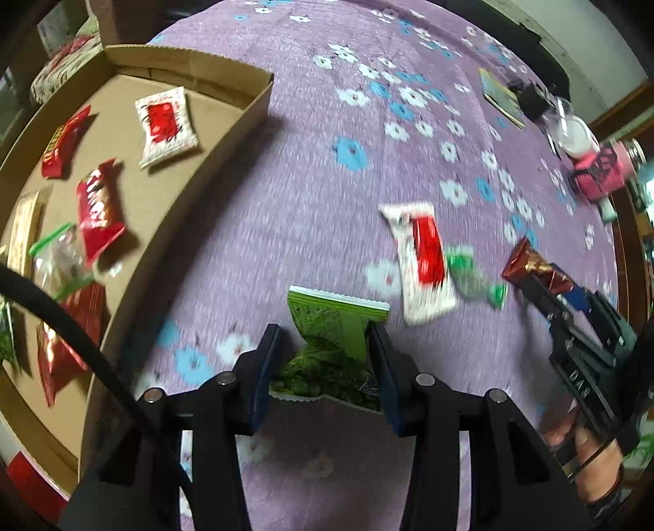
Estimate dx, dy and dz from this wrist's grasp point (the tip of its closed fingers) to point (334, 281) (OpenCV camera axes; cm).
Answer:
(0.6, -2.8, 0.5)

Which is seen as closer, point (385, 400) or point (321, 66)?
point (385, 400)

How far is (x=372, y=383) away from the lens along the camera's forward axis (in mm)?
99

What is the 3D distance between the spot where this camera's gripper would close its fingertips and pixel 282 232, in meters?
0.059

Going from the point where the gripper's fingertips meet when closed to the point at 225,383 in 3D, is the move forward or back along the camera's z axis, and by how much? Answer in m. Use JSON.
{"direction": "back", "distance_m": 0.058}

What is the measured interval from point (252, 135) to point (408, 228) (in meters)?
0.115

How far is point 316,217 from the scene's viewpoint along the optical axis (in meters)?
0.141

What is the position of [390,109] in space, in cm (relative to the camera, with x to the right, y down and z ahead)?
(5.4, -13.3, 17.3)

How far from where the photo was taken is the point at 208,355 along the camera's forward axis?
114 mm

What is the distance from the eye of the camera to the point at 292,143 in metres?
0.148

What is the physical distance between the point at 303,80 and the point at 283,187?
0.356 ft

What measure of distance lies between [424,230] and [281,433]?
0.447 feet

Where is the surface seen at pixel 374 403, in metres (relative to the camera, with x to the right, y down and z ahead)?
(0.022, 0.060, 0.098)

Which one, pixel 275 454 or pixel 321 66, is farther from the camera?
pixel 321 66

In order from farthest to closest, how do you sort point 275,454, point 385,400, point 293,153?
1. point 293,153
2. point 275,454
3. point 385,400

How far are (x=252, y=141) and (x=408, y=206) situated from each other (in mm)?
108

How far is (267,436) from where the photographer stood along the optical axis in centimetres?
11.0

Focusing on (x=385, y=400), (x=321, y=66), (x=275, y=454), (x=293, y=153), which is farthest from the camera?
(x=321, y=66)

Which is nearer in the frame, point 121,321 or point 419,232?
point 121,321

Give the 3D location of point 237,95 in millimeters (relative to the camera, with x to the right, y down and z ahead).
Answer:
(-59, -117, 132)

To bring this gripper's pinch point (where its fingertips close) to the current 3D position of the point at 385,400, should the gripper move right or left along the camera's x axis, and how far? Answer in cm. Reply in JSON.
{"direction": "right", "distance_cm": 2.2}

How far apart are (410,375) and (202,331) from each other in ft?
0.329

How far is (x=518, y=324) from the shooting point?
0.526 ft

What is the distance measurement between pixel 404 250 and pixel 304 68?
0.580ft

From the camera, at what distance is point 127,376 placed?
0.321ft

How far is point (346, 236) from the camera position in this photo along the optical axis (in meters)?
0.142

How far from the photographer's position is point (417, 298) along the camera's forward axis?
0.131 meters
